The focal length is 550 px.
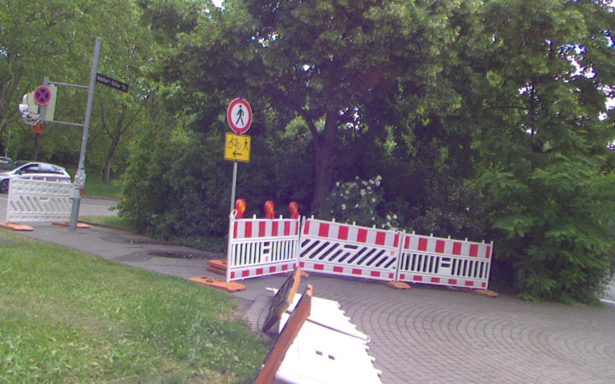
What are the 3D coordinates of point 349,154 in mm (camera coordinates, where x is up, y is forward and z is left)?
(916, 14076, -1078)

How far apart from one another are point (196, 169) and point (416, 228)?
5.50 metres

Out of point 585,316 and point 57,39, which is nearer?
point 585,316

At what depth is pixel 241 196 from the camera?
531 inches

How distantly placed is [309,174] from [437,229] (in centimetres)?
350

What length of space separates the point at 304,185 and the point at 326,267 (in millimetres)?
3720

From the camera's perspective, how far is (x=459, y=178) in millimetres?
13089

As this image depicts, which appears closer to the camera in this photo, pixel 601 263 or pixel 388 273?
pixel 388 273

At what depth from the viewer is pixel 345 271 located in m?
10.6

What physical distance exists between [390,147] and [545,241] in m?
7.55

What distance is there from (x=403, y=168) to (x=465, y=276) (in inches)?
127

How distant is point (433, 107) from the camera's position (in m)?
10.5

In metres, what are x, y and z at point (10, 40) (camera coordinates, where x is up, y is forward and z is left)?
(6.70, 25.21, 13.69)

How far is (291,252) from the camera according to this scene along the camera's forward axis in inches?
489

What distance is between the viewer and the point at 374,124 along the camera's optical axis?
14.5 metres

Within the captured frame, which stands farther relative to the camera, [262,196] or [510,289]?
[262,196]

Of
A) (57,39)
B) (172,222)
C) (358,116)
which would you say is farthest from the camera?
(57,39)

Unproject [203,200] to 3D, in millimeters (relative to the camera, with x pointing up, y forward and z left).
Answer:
(-221, 14010, 2652)

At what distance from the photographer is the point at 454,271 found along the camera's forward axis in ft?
40.1

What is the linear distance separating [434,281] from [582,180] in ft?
14.4

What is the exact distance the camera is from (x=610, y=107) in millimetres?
14976

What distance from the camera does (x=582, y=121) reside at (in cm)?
1413

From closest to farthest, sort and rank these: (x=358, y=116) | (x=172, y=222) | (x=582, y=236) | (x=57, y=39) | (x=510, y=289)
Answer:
(x=582, y=236) < (x=510, y=289) < (x=172, y=222) < (x=358, y=116) < (x=57, y=39)
